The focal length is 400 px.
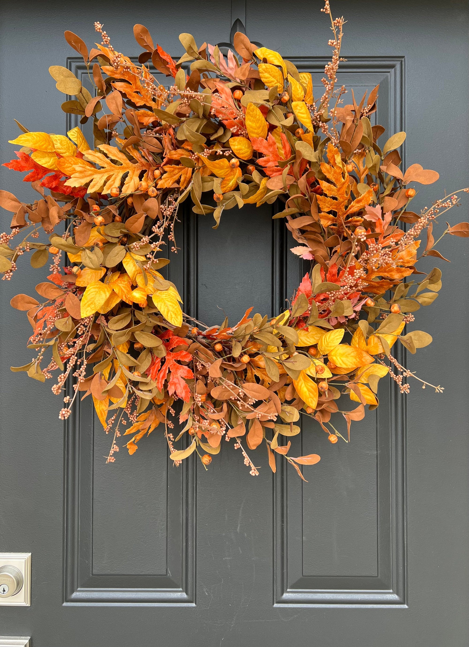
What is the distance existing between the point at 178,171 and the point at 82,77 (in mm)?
379

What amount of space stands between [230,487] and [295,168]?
0.64m

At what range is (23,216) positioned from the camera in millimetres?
667

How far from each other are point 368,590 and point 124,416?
629mm

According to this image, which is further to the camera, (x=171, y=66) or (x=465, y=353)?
(x=465, y=353)

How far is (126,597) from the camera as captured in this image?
32.7 inches

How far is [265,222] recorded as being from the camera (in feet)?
2.78

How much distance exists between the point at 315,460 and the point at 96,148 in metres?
0.68

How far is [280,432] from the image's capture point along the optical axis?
712mm

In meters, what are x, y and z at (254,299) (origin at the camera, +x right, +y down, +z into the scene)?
(0.04, -0.05, 0.85)

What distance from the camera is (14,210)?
2.19 ft

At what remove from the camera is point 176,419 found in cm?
83

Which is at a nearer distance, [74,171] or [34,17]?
[74,171]

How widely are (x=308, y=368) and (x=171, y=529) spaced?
477mm

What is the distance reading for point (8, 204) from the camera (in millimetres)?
665

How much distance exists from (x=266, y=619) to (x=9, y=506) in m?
0.59

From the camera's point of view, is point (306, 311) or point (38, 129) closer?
point (306, 311)

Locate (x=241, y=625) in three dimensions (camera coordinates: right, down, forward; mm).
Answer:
(15, 626, 825)

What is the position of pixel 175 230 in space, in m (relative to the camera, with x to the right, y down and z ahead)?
(-0.13, -0.20, 0.84)

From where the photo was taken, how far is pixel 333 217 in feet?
2.25

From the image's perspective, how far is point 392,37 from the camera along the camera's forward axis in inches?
33.2
